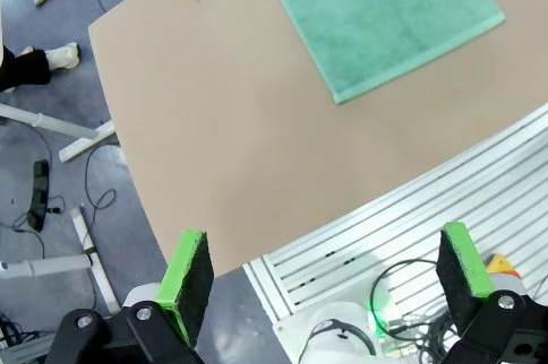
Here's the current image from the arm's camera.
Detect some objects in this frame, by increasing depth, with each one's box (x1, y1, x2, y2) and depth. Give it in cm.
- black power strip: [27, 159, 50, 232]; 164.3 cm
- white shoe: [45, 43, 80, 70]; 171.9 cm

